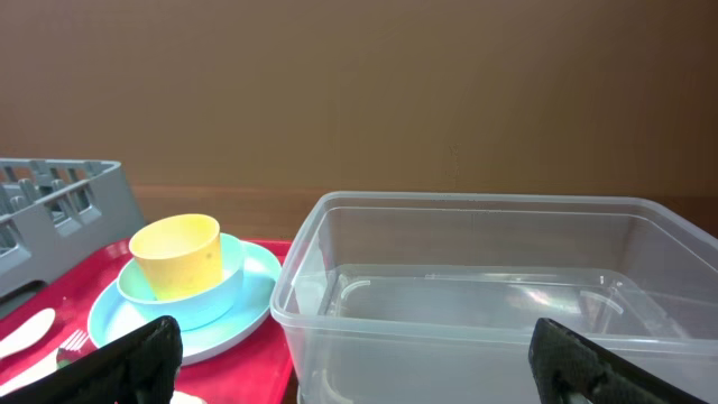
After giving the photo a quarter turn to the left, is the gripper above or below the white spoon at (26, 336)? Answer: Above
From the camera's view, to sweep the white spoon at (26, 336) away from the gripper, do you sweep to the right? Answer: No
